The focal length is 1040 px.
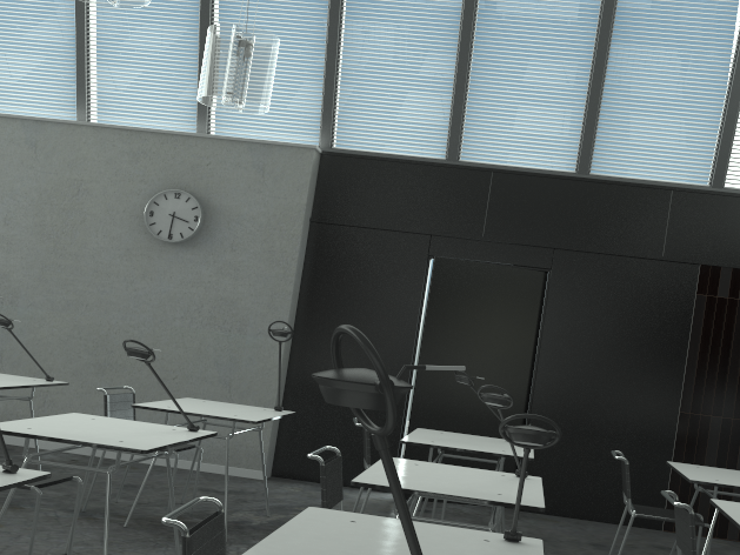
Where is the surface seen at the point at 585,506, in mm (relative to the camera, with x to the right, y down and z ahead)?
(1597, 1697, 7632)

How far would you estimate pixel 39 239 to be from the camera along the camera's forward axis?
8.18m

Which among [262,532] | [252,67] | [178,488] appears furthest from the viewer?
[178,488]

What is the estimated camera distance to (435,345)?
766cm

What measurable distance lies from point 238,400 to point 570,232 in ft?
9.14

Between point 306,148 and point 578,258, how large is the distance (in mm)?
2204

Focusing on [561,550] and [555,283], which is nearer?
[561,550]

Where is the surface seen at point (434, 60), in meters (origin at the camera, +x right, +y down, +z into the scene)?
(0.49, -1.62, 7.84)

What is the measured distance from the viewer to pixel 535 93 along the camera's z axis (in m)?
7.75

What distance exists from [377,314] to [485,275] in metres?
0.88

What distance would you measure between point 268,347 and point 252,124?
177cm

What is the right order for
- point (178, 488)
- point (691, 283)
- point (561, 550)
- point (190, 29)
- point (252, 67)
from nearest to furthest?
point (252, 67) → point (561, 550) → point (178, 488) → point (691, 283) → point (190, 29)

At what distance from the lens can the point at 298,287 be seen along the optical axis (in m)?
8.00

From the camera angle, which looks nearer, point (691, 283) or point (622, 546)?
point (622, 546)

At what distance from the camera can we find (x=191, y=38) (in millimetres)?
8137

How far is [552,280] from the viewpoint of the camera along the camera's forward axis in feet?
25.5

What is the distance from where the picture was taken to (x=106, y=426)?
4.52 metres

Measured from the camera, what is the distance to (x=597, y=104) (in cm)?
764

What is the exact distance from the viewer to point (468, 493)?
3769 millimetres

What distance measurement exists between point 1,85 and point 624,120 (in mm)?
4890

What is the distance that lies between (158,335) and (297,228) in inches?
52.5

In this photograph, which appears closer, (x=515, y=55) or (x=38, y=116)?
(x=515, y=55)

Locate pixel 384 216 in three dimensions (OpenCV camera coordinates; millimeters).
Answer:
(110, -462, 7994)
